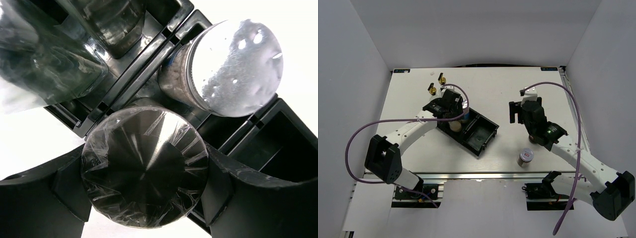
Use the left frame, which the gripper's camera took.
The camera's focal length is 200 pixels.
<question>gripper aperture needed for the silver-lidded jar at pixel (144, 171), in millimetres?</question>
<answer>Around 70 millimetres across.</answer>
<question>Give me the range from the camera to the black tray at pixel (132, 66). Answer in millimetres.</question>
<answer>That's 178 millimetres.</answer>
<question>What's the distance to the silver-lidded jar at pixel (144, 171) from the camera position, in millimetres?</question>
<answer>Around 103 millimetres.</answer>
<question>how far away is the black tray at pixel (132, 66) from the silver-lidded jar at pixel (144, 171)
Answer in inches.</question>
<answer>About 4.3 inches.</answer>
